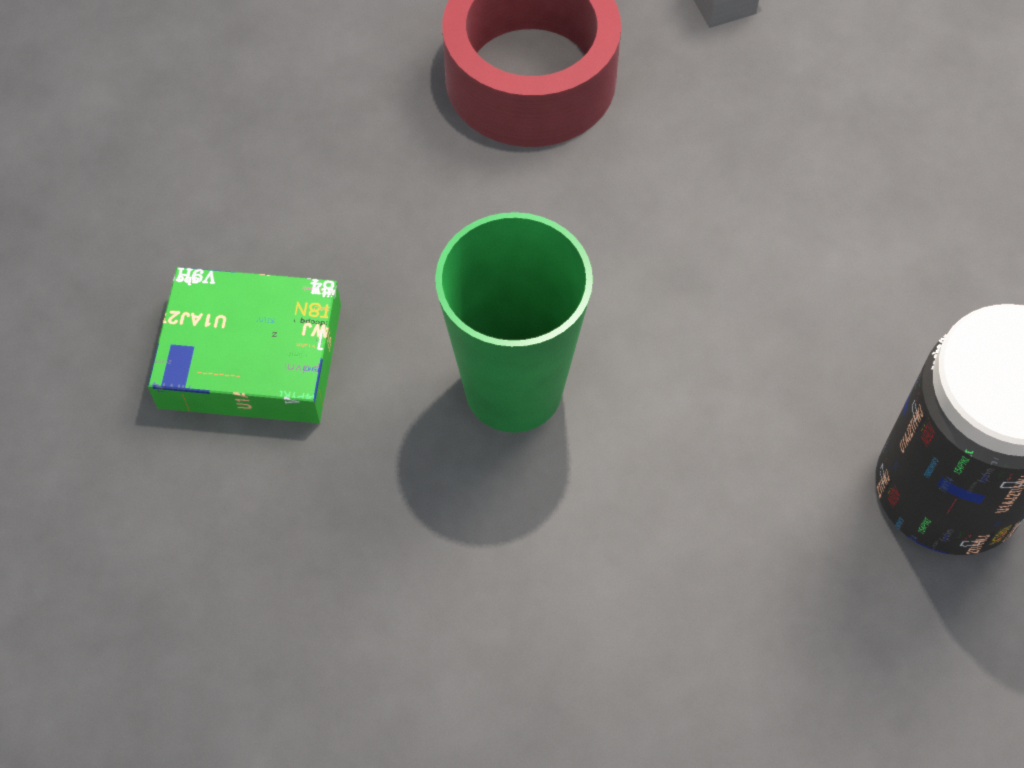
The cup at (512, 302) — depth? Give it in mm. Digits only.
798
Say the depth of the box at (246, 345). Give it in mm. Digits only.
807
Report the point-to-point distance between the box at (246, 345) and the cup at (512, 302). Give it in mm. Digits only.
142
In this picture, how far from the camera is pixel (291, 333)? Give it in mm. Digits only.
811
